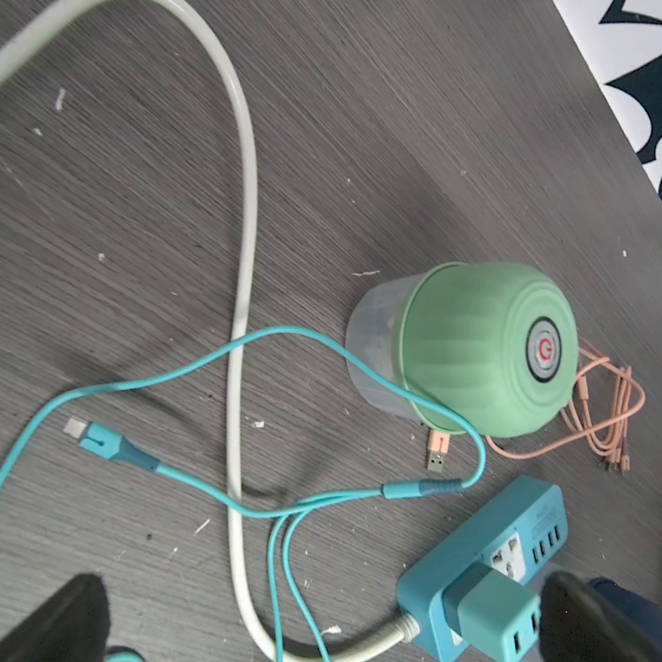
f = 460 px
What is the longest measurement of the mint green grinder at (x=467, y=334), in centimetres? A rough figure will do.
~11 cm
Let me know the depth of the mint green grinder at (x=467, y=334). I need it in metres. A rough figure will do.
~0.21 m
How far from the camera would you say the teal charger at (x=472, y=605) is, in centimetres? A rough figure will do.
~28 cm
